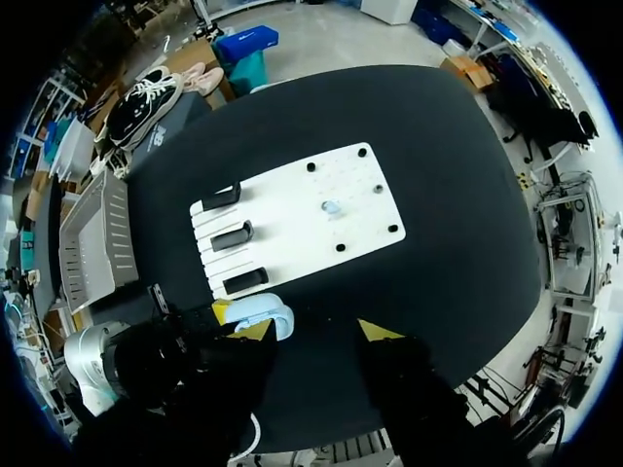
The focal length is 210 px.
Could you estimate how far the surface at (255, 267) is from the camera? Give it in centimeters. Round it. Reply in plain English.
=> Relative to the camera, the surface at (255, 267) sits at a depth of 28 cm.
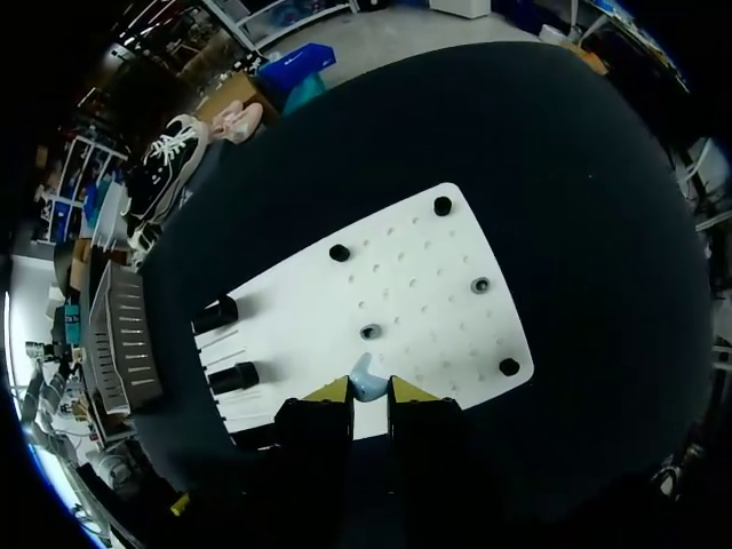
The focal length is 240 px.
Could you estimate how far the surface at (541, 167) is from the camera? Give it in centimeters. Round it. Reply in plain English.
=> Relative to the camera, the surface at (541, 167) sits at a depth of 15 cm.
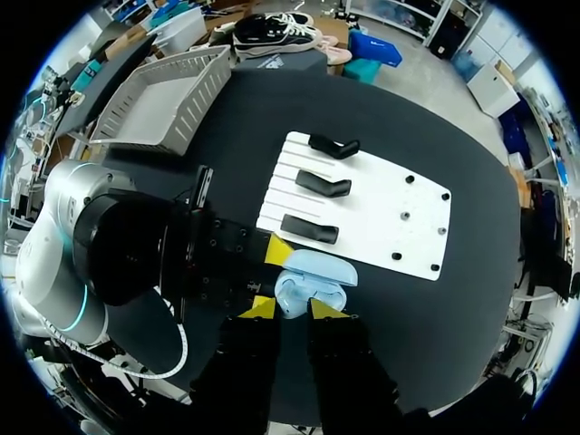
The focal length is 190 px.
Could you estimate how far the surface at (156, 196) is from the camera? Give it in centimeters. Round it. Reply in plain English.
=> Relative to the camera, the surface at (156, 196) sits at a depth of 28 cm.
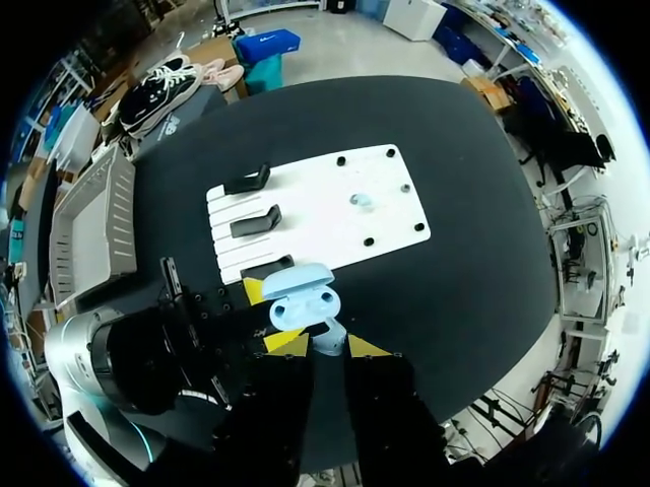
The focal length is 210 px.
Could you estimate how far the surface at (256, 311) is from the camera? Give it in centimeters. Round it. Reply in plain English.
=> Relative to the camera, the surface at (256, 311) sits at a depth of 15 cm.
